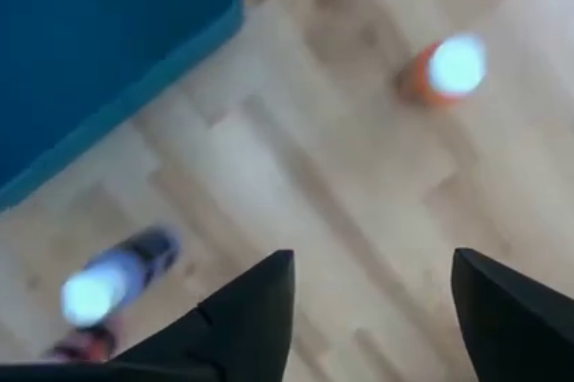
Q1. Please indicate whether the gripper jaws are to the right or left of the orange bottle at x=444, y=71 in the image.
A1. Left.

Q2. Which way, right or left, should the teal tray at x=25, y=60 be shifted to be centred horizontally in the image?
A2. Right.

